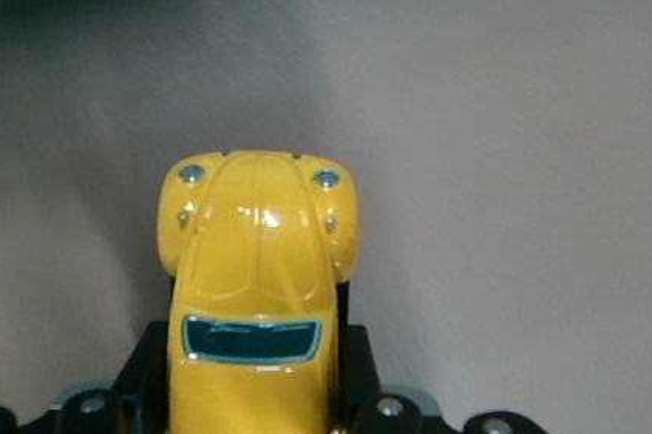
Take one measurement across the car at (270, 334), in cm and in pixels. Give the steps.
Real size: about 3.8 cm
Edge pixels: (169, 334), (340, 334)
Apparent size = 340 - 169 = 171 px
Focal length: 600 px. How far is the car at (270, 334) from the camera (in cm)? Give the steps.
Distance from the camera = focal length * real size / apparent size = 600 * 3.8 / 171 = 13.3 cm
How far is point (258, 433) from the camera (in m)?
0.122
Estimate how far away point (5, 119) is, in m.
0.177
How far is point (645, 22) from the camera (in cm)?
18.7
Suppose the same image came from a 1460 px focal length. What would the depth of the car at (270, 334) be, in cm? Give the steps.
Distance from the camera = focal length * real size / apparent size = 1460 * 3.8 / 171 = 32.4 cm
